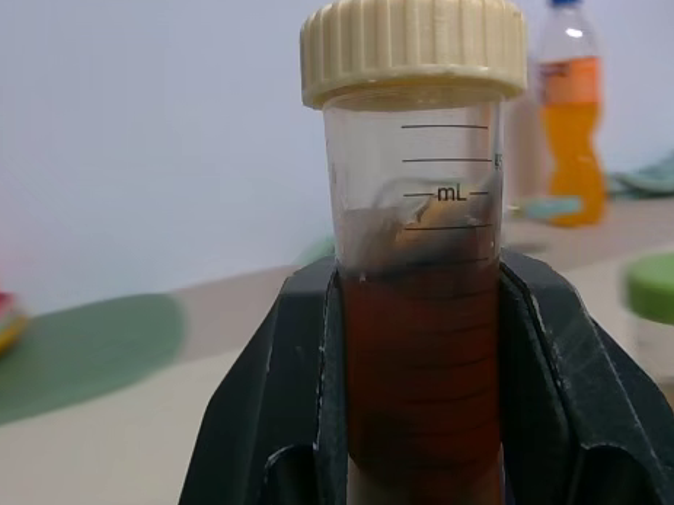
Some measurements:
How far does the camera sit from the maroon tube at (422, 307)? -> About 0.078 m.
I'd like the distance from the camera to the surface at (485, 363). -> About 0.082 m.
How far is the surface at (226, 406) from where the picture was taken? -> About 0.066 m.
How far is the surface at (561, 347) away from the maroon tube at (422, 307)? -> About 0.019 m.
